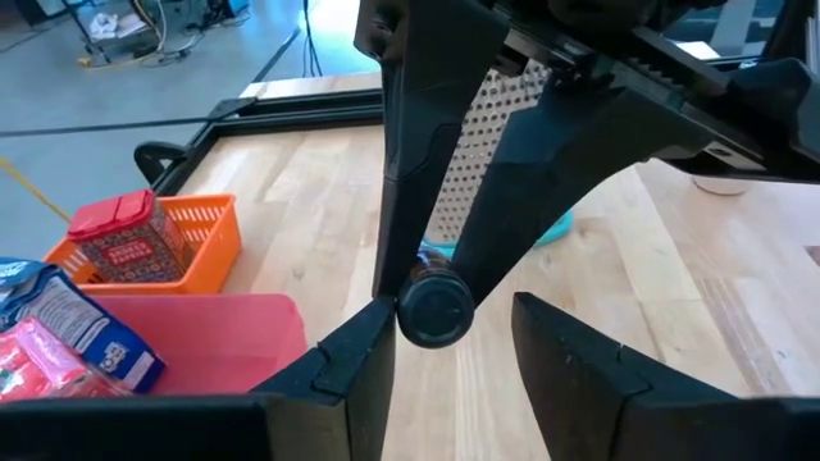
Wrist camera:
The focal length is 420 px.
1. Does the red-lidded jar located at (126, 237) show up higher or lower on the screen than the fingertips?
The red-lidded jar located at (126, 237) is higher in the frame.
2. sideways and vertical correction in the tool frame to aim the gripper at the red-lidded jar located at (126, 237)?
The gripper should go 0.255 metres left and 0.066 metres down.
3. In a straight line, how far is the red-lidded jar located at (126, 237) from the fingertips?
My estimate: 0.349 metres.
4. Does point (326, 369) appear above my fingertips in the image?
No.
